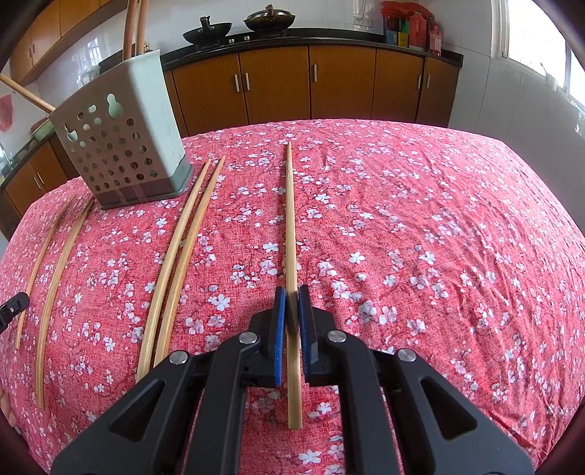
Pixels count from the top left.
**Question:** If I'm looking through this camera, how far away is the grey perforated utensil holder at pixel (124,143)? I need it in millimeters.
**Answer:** 148 mm

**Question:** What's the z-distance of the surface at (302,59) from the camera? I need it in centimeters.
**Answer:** 95.4 cm

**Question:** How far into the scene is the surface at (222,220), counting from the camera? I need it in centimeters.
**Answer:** 17.6 cm

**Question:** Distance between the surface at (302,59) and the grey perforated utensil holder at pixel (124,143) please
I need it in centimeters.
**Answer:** 122.3 cm

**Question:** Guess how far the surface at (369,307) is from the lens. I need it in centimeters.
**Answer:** 12.2 cm

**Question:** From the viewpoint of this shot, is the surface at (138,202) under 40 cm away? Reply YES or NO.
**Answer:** YES

